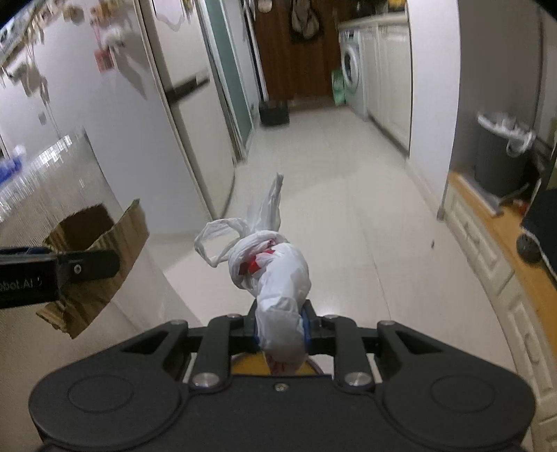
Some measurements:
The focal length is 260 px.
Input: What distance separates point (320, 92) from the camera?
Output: Roughly 2582 millimeters
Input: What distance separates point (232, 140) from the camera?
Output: Roughly 1621 millimeters
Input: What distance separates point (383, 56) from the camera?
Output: Roughly 1274 millimeters
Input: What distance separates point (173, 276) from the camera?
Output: Roughly 1091 millimeters
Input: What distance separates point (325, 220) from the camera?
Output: Roughly 1197 millimeters
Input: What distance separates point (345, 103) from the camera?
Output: Roughly 2494 millimeters
